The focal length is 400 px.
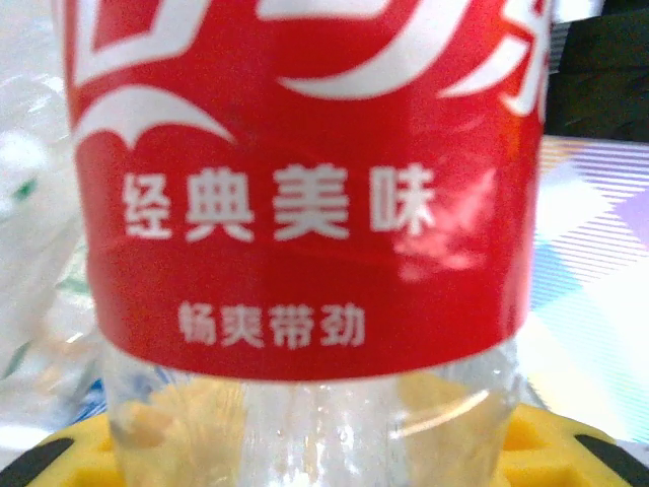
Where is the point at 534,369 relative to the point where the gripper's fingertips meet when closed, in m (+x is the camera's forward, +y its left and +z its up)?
(0.568, -0.361, -0.174)

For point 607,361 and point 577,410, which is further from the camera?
point 577,410

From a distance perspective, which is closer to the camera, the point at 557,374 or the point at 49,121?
the point at 49,121

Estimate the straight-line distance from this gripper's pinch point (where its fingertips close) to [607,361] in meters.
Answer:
0.676

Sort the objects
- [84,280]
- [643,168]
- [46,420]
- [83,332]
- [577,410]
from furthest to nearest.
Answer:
[577,410]
[643,168]
[83,332]
[84,280]
[46,420]

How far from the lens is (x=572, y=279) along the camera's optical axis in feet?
1.919

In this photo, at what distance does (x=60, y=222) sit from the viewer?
31.4cm

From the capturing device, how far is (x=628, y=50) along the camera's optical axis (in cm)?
13.4

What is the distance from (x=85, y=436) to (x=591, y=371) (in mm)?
734

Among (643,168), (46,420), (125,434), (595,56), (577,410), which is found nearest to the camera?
(125,434)

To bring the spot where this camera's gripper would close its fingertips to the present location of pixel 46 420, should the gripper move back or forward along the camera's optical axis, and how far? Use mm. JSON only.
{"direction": "forward", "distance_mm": 116}

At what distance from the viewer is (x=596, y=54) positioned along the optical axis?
14.1 centimetres

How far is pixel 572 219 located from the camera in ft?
1.839

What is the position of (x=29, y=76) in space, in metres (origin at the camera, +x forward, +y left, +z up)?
(0.280, 0.205, 0.119)

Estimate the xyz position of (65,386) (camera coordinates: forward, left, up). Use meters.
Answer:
(0.225, 0.145, -0.081)

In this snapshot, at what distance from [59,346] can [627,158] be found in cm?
63.5

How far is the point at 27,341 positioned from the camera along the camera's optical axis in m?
0.259

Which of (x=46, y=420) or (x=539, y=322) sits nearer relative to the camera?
(x=46, y=420)

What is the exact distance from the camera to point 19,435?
217mm

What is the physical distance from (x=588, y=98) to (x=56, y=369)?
32.6 cm

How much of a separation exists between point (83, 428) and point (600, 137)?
0.173 metres

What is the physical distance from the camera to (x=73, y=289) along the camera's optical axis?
23.7 cm

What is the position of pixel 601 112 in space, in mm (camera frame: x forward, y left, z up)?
(140, -101, 47)

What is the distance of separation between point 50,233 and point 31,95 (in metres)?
0.101

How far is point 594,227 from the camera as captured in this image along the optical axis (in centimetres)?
54.4

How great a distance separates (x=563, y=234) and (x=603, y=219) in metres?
0.054

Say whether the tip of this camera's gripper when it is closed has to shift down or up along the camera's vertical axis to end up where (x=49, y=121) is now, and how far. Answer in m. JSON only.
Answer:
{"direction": "up", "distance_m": 0.130}
